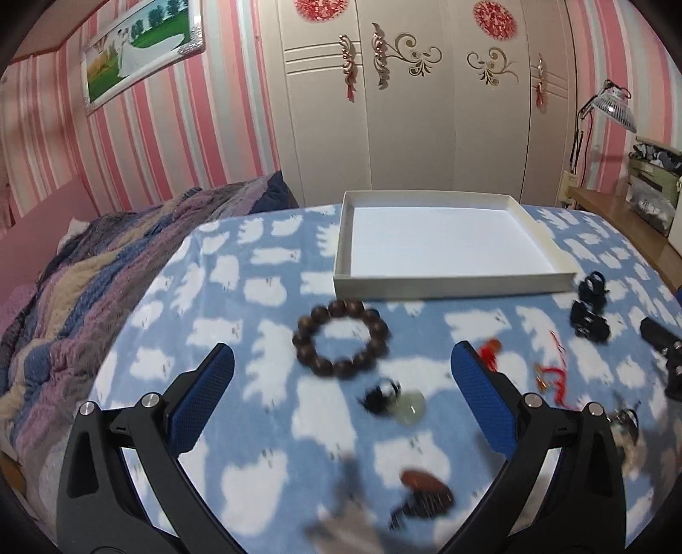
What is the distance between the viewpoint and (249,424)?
0.613ft

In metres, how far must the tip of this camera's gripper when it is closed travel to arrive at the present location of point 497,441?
0.089

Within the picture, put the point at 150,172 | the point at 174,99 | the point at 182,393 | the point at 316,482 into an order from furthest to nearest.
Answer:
the point at 150,172, the point at 174,99, the point at 316,482, the point at 182,393

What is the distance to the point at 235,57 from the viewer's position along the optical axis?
114.5 cm

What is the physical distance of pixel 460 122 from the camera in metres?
0.930

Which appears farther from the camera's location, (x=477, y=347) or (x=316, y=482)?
(x=477, y=347)

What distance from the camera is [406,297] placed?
0.287 metres

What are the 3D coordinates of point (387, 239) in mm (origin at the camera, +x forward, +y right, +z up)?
(385, 69, 48)

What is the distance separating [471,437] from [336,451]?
10.8 cm

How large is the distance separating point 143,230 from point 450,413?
1.470 meters

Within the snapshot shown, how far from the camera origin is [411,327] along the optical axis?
0.852ft

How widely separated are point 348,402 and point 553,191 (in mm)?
1553

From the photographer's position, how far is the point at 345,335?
26.0cm

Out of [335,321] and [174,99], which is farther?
[174,99]

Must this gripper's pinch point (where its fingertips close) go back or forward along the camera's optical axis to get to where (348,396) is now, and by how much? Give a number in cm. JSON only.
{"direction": "forward", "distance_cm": 7.7}

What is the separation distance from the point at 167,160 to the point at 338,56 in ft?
4.961

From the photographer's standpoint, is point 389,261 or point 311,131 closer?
point 389,261

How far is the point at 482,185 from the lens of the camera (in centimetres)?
109.8

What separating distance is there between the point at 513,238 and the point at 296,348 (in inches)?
14.81

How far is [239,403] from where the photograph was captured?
202mm

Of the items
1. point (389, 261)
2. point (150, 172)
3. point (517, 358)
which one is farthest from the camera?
point (150, 172)

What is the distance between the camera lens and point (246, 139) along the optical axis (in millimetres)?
1514

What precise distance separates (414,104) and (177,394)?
1163mm

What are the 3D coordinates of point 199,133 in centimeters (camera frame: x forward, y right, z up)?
(145.6, -97.9, 96.6)

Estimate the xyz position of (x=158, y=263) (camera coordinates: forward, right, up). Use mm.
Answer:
(804, -672, 31)

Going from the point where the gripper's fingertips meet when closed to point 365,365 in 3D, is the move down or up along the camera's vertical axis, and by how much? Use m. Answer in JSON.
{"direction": "down", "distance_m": 0.048}

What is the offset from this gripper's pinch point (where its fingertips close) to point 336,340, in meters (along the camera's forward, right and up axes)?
(0.125, -0.004, -0.033)
